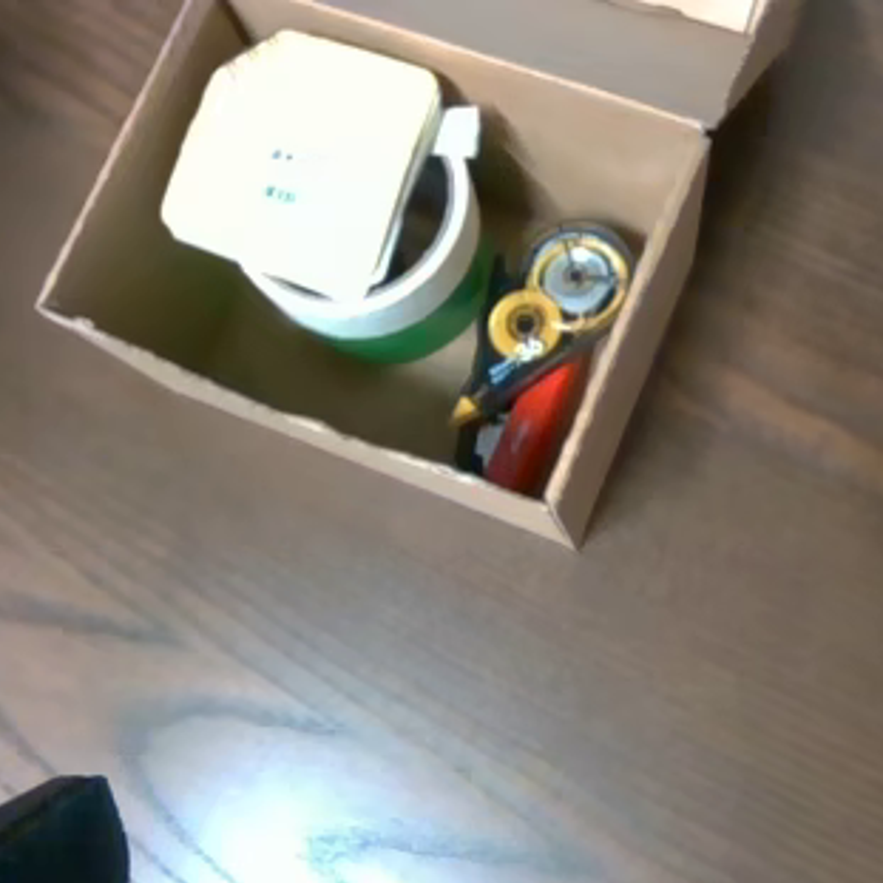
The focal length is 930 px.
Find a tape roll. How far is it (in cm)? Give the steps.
Location: (413, 313)
Opposite edges: (316, 330), (478, 226)
Apparent span = sqrt((478 - 316)**2 + (330 - 226)**2) = 193 px
Physical span ~ 7.1 cm
Depth = focal length * physical span / apparent span = 930 * 7.1 / 193 = 34.2 cm
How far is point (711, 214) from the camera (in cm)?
39.7
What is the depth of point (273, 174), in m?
0.31
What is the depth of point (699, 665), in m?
0.36
